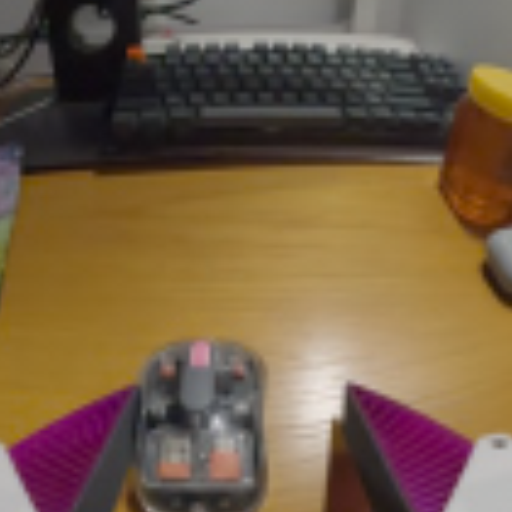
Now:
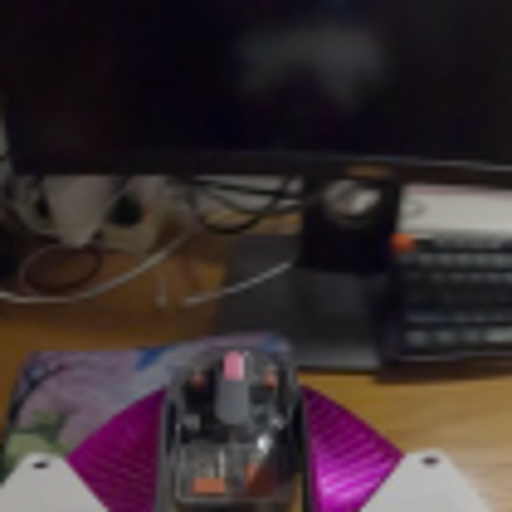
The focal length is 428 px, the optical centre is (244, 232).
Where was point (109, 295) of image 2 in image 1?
out of view
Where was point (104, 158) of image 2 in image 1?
out of view
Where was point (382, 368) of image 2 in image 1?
[101, 161]
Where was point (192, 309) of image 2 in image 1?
out of view
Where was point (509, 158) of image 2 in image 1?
out of view
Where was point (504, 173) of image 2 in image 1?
out of view
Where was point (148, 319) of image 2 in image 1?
out of view
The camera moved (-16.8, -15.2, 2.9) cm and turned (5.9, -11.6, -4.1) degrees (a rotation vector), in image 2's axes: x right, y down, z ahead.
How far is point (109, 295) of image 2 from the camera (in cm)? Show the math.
Same point in image 1: out of view, so can't triangulate
Estimated depth ≈ 46.2 cm
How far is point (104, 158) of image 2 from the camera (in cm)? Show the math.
Same point in image 1: out of view, so can't triangulate
Estimated depth ≈ 29.5 cm
